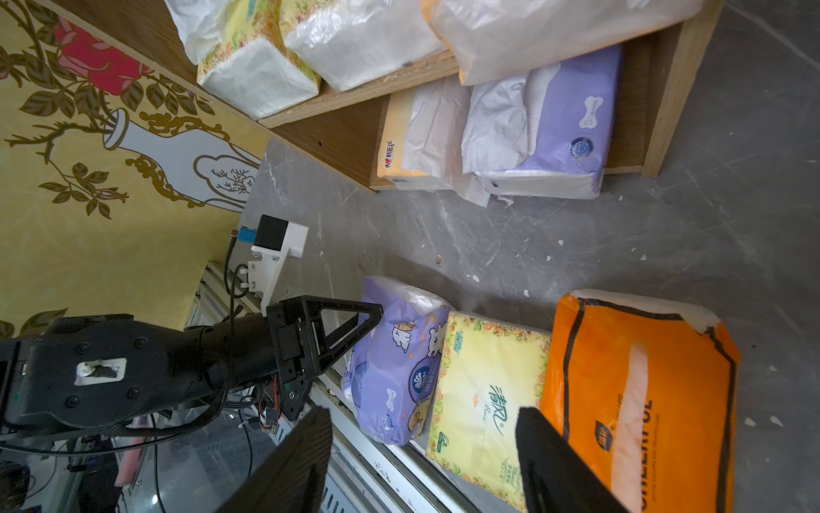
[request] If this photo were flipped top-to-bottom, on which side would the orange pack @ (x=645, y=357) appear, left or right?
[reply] Right
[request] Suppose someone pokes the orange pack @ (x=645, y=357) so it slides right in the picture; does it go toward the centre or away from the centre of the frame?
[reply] Away from the centre
